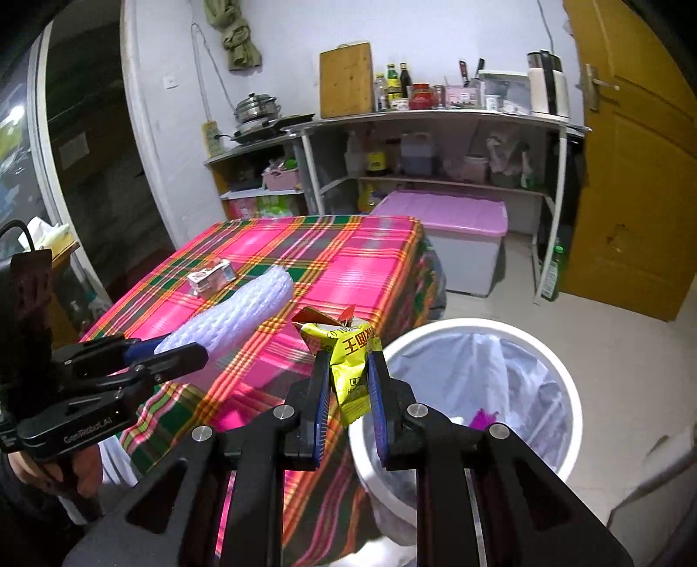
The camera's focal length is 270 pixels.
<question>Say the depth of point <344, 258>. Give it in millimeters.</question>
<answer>418 mm</answer>
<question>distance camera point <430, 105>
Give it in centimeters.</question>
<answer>95.7 cm</answer>
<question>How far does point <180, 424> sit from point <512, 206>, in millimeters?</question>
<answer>1499 mm</answer>
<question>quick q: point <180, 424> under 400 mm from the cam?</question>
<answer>yep</answer>
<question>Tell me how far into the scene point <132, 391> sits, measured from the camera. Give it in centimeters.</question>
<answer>10.0 cm</answer>
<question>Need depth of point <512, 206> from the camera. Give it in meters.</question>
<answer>1.139 m</answer>
